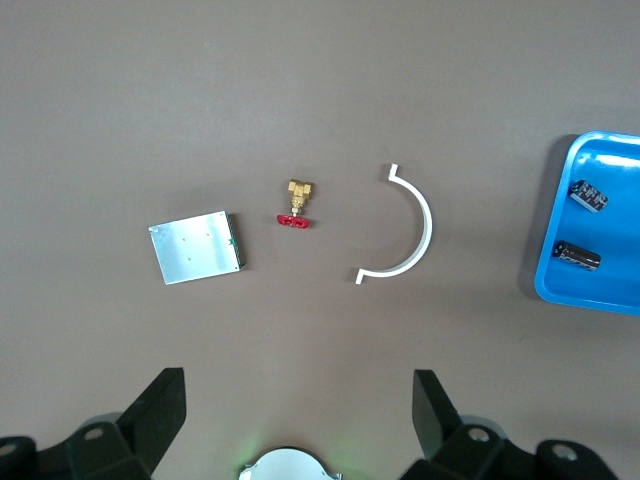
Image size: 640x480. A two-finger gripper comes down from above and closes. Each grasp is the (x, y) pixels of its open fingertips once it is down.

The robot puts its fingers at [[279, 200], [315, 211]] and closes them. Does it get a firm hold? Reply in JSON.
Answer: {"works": true}

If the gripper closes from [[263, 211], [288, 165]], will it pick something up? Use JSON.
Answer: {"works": false, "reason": "misses"}

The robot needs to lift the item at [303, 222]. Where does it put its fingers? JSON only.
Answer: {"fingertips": [[286, 200], [310, 206]]}

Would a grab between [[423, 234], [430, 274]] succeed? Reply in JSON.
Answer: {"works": false, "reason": "finger_hits_object"}

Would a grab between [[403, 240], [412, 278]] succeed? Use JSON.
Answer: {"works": true}

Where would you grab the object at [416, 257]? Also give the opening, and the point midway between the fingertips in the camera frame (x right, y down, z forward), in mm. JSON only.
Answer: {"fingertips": [[413, 235], [433, 240]], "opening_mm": 32, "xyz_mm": [161, -10, 622]}

